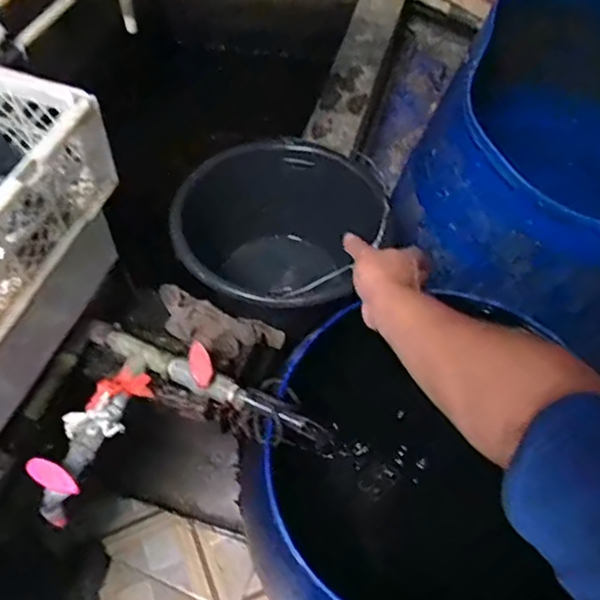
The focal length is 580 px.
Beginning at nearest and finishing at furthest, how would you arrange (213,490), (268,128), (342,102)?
(342,102), (213,490), (268,128)

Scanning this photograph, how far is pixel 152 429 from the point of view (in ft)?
4.444

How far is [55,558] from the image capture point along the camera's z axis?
1261 millimetres

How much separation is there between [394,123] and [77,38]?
3.129ft

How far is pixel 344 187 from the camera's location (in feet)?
2.819

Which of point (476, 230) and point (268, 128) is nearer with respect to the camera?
point (476, 230)

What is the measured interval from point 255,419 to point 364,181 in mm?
369

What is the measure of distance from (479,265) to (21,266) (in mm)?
632

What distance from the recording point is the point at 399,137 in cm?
156.7

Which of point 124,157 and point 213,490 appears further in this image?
point 124,157

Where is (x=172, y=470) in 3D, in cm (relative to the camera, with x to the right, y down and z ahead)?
(-29.9, 39.6, 136.5)

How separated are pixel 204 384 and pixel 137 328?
15.9 cm

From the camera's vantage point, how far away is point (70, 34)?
1607 mm

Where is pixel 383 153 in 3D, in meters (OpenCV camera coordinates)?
(0.219, -0.390, 1.532)

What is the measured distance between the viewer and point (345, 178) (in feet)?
2.793

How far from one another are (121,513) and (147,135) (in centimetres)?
112.3

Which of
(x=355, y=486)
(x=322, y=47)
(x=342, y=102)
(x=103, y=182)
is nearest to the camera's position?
(x=103, y=182)

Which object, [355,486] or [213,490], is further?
[213,490]

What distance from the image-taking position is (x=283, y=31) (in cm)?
157.6

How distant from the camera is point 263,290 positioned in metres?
1.008

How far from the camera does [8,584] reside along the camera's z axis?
1206 millimetres

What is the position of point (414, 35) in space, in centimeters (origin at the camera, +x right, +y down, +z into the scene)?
(32.0, -74.3, 160.6)

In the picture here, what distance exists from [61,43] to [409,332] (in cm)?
156.6
